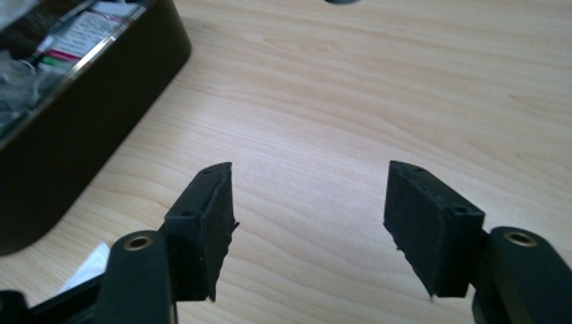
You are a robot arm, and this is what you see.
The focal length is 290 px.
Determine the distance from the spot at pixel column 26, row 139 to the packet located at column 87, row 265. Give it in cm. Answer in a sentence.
In the real scene, the spot at pixel column 26, row 139 and the packet located at column 87, row 265 are separated by 9 centimeters, point to point.

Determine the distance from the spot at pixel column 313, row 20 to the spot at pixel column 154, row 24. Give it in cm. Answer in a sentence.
In the real scene, the spot at pixel column 313, row 20 and the spot at pixel column 154, row 24 are separated by 15 centimeters, point to point.

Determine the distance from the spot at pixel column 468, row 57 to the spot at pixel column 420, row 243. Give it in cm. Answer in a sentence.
In the real scene, the spot at pixel column 468, row 57 and the spot at pixel column 420, row 243 are separated by 24 centimeters, point to point.

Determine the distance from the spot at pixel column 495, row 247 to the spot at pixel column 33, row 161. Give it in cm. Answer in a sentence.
In the real scene, the spot at pixel column 495, row 247 and the spot at pixel column 33, row 161 are separated by 23 centimeters, point to point.

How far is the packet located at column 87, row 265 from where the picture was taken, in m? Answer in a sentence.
Relative to the camera, the packet located at column 87, row 265 sits at a depth of 0.19 meters.

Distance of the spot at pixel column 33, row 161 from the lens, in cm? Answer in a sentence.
The camera sees the spot at pixel column 33, row 161 at a depth of 18 centimeters.

